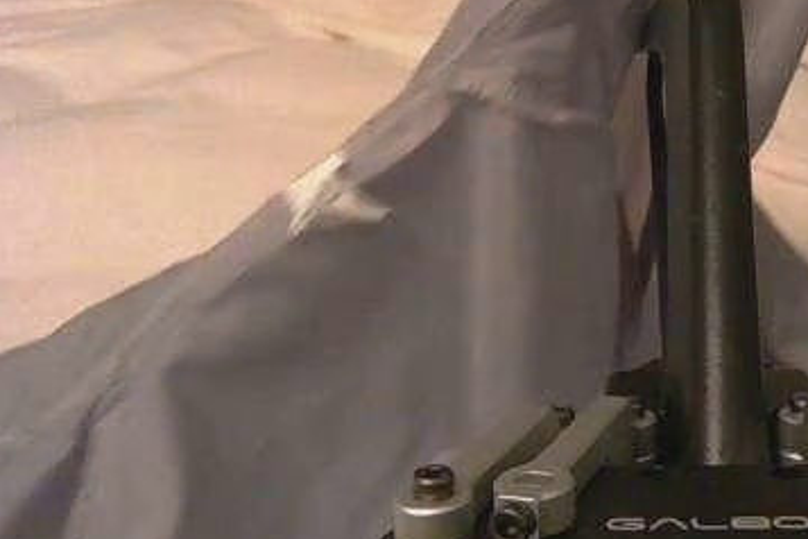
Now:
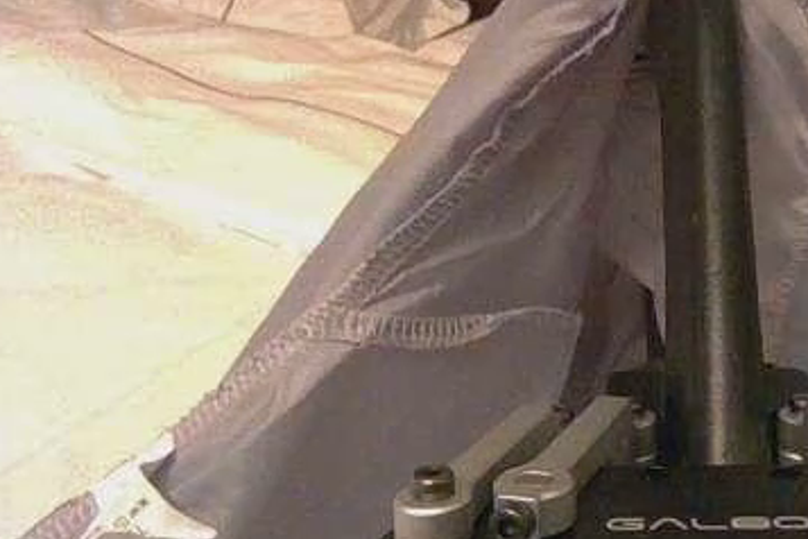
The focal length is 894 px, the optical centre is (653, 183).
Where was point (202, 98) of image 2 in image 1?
out of view
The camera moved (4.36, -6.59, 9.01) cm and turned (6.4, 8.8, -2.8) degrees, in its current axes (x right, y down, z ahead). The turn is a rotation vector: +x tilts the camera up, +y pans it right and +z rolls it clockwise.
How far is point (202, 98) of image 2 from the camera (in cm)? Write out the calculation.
Same point in image 1: out of view, so can't triangulate
Depth ≈ 94.9 cm
